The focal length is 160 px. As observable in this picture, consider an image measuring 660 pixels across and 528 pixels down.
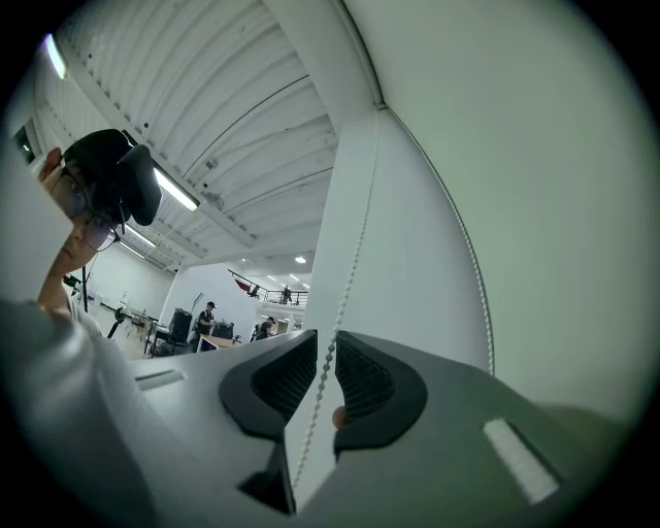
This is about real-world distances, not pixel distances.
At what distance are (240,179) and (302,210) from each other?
2.338 ft

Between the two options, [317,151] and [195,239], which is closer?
[317,151]

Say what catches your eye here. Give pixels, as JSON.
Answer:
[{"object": "chain", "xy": [329, 358]}]

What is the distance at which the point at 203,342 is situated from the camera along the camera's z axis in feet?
8.15

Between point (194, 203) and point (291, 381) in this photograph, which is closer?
point (291, 381)

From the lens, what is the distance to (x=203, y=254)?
273.9 centimetres

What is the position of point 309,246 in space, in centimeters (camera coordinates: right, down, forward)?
(-23.8, -16.5, 184.4)

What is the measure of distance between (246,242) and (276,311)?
2.53 m

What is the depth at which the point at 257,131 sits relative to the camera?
916 millimetres

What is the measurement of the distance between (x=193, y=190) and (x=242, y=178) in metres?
0.75

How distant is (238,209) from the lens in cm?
168.3

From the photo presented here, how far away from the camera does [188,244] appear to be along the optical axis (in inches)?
97.34

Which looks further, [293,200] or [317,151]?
[293,200]

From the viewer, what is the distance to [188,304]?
2.99 m

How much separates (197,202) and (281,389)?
6.114 feet

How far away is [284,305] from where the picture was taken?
4.04 m

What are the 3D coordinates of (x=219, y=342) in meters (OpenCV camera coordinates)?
(-2.103, 1.564, 2.390)

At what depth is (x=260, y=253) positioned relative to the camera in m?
2.14
